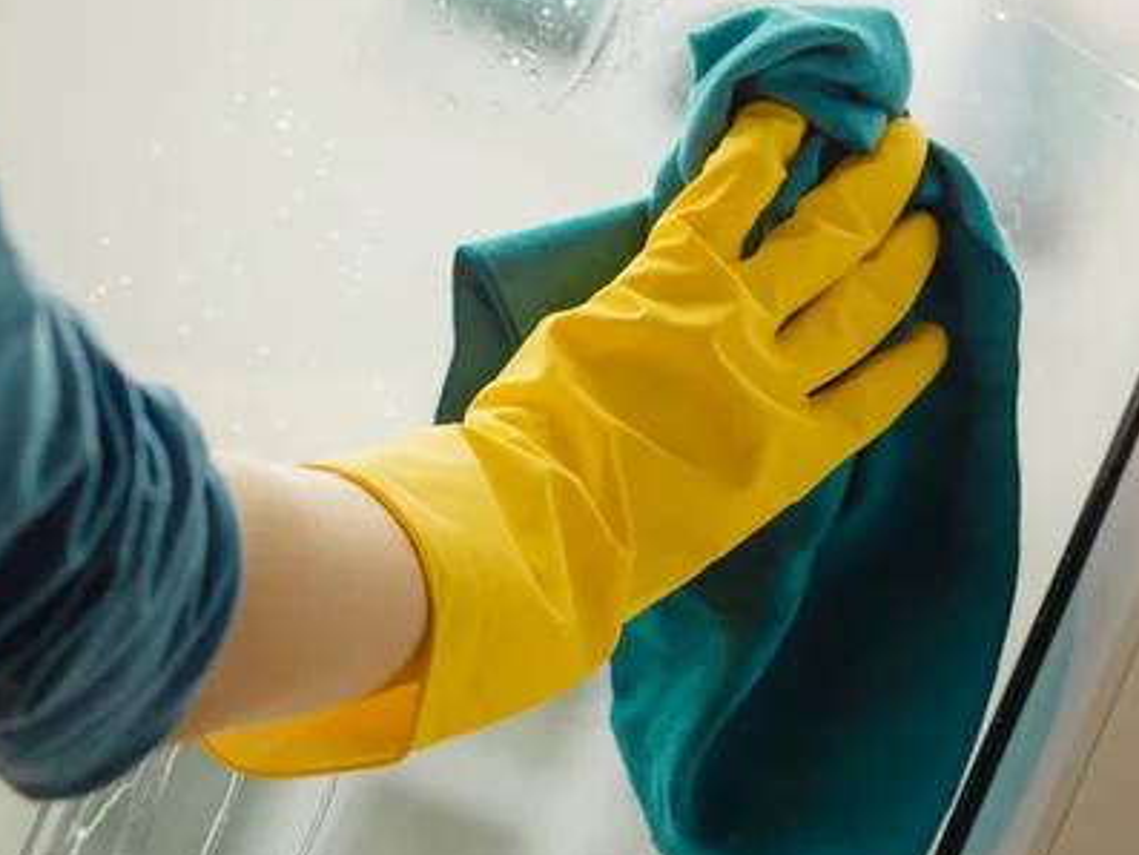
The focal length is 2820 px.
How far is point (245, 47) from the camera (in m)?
0.990
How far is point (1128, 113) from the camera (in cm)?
100.1
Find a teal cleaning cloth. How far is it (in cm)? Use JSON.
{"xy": [836, 583], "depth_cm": 92.5}
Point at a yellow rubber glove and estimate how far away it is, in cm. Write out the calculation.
Pixel: (641, 437)
Endpoints: (245, 770), (922, 162)
Span in the image = sqrt((922 - 245)^2 + (770 - 162)^2) = 910 px
Actual span ≈ 26.7 cm
Distance from the camera = focal length * actual span / span in the image = 2820 * 26.7 / 910 = 82.7 cm
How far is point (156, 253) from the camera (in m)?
0.990
